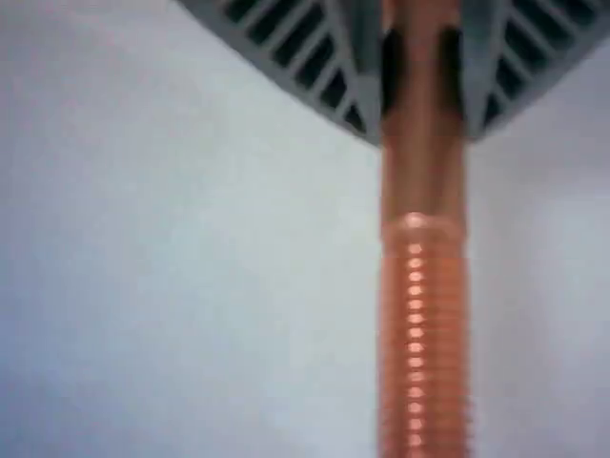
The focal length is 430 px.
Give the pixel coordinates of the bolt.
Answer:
[421,287]

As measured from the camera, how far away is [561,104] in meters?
0.13
